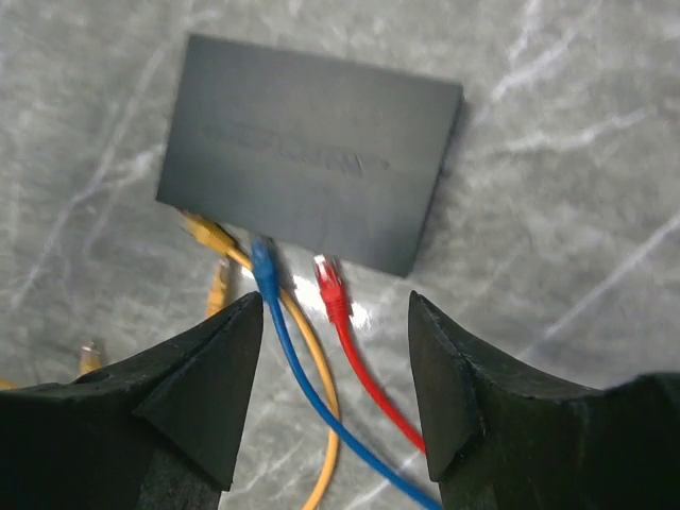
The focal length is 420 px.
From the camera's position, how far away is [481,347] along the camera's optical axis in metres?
0.095

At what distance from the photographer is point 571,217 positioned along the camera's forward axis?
0.212 metres

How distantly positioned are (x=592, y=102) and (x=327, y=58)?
0.135m

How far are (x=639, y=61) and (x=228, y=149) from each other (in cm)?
21.3

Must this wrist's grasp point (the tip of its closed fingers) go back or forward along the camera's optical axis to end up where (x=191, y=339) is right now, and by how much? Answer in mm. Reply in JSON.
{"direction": "back", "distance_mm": 50}

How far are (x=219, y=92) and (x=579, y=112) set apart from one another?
191 millimetres

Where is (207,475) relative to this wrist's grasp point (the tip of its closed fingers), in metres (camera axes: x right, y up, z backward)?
(-0.026, -0.032, 0.056)

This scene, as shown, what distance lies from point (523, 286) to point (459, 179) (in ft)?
0.218

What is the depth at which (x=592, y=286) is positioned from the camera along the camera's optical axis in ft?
0.695

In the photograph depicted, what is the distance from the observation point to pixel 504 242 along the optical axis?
22.2 centimetres

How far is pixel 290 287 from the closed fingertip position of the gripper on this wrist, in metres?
0.112

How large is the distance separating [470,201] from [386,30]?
106mm

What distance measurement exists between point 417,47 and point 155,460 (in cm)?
22.7

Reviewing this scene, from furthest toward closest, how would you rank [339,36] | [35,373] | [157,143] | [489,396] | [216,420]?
1. [35,373]
2. [157,143]
3. [339,36]
4. [216,420]
5. [489,396]

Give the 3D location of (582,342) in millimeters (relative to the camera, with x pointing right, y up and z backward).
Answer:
(122, -47, -215)

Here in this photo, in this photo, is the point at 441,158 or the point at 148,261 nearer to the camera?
the point at 441,158

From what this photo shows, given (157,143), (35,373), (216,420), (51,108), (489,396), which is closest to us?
(489,396)

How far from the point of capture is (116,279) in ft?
0.965

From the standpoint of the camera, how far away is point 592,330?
0.700 feet

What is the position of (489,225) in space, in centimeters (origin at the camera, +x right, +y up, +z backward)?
(7.6, 1.5, -22.4)

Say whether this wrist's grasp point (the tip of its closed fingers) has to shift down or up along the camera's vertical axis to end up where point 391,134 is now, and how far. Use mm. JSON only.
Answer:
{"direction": "up", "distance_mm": 78}

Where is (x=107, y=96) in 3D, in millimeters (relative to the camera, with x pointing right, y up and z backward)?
(-165, 108, -285)

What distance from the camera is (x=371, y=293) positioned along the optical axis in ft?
0.800

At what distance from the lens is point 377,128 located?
0.213m

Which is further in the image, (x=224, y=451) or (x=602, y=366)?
(x=602, y=366)

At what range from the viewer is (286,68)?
0.222 metres
